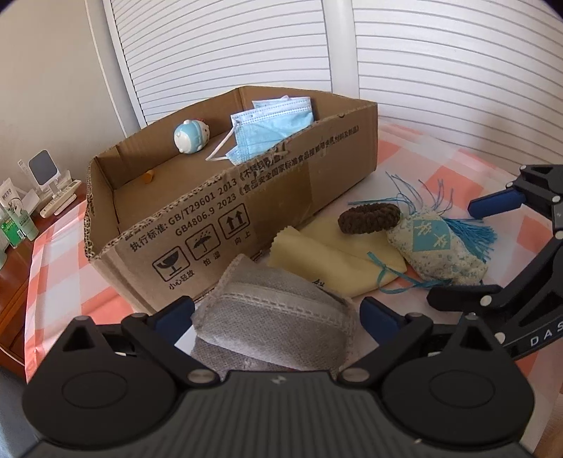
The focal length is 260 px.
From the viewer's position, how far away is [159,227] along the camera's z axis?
0.133m

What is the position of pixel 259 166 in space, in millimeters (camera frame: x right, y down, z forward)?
(-12, -44, 159)

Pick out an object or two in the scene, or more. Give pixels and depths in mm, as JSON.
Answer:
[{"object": "cardboard box", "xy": [282, 197], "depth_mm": 185}, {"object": "checkered worktop", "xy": [60, 247], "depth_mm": 263}, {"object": "sachet", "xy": [436, 247], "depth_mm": 156}]

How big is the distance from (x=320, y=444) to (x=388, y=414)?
1.8 centimetres

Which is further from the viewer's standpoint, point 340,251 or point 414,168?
point 414,168

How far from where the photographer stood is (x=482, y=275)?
13.6 centimetres

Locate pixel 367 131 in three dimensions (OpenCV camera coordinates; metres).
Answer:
(0.079, -0.094, 0.212)

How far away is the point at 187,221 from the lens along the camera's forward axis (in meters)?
0.143

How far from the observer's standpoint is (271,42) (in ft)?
1.432

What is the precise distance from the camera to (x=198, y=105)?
33.8 centimetres

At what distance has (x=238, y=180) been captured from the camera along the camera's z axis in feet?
0.503

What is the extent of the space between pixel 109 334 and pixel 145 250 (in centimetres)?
6.4

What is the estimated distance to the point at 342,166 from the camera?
212 millimetres

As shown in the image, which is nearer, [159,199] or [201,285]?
[201,285]

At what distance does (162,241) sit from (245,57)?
535mm

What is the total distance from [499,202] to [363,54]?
0.339 m

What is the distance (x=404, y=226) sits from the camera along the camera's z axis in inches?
6.92
